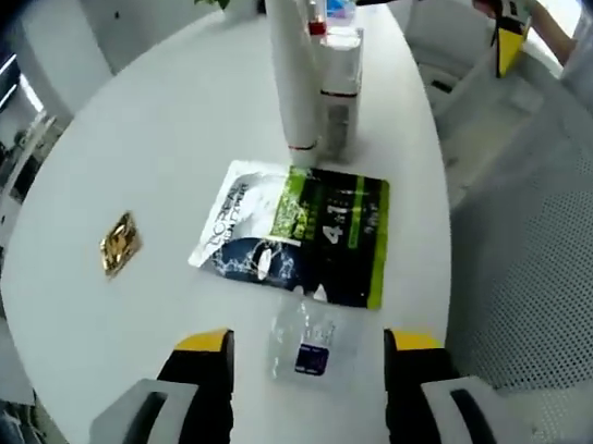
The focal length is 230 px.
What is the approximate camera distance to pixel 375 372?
13.5cm

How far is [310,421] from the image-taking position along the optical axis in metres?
0.122

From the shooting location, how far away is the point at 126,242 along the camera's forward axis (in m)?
0.210

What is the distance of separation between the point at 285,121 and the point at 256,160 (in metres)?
0.074

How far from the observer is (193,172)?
241mm

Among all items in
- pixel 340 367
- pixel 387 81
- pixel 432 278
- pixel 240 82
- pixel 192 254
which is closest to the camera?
pixel 340 367

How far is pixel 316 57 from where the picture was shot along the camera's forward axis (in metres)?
0.131

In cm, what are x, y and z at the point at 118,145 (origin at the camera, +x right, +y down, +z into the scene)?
(-32.2, -14.4, 30.9)

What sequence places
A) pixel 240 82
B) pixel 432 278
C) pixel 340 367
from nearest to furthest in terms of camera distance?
pixel 340 367 → pixel 432 278 → pixel 240 82

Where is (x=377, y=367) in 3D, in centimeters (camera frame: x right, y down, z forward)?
(5.9, 10.6, 13.7)

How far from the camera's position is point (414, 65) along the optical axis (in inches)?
13.10

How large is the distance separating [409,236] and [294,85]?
5.90 inches

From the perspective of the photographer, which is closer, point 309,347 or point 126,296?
point 309,347

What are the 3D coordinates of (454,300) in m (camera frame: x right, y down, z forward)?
(0.139, 0.068, 0.161)

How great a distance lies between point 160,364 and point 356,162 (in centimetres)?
26.8

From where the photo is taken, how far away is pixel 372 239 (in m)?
0.181

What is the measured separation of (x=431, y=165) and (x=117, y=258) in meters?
0.363

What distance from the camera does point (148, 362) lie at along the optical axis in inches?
5.85

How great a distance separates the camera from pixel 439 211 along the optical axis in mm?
189

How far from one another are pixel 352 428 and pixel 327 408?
0.027 m

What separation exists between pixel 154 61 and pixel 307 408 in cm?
98.7

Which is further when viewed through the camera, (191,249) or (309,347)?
(191,249)
